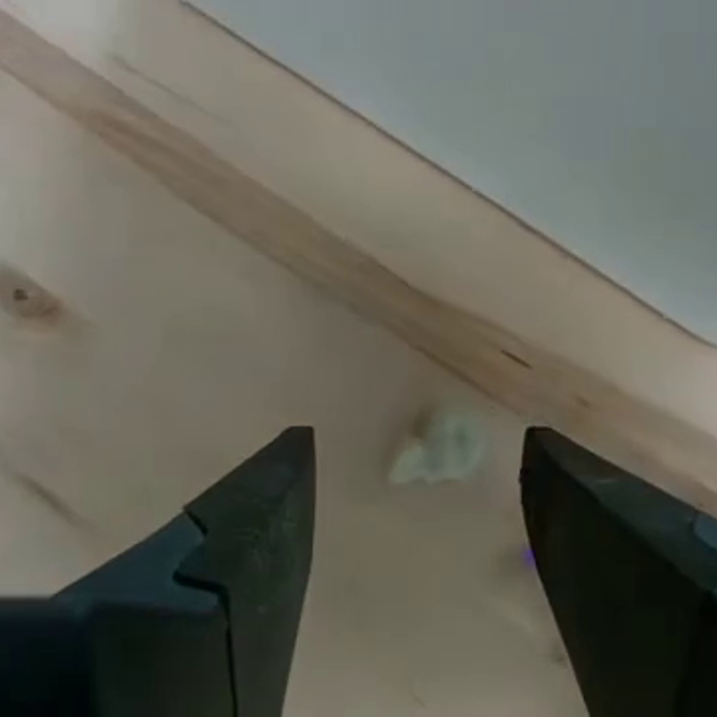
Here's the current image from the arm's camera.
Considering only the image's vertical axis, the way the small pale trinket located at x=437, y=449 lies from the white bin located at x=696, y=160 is down.
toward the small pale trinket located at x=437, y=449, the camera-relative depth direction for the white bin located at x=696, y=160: farther
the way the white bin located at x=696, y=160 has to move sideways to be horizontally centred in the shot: left.
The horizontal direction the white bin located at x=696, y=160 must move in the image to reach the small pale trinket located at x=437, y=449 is left.
